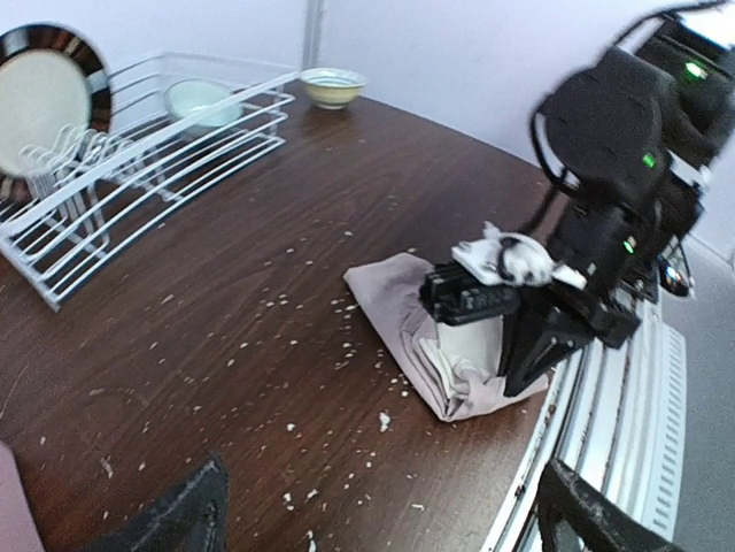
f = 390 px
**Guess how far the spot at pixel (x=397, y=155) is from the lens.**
Maybe 0.549 m.

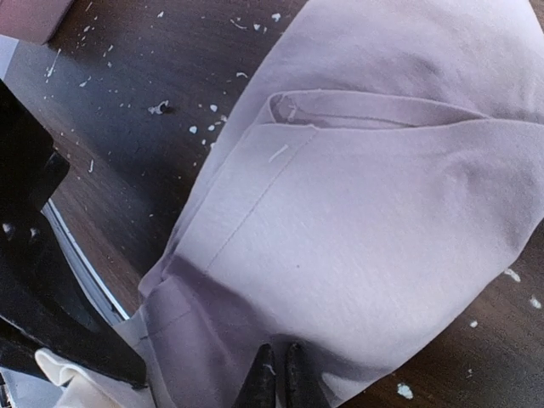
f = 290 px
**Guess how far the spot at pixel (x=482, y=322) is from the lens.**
Maybe 0.070 m.

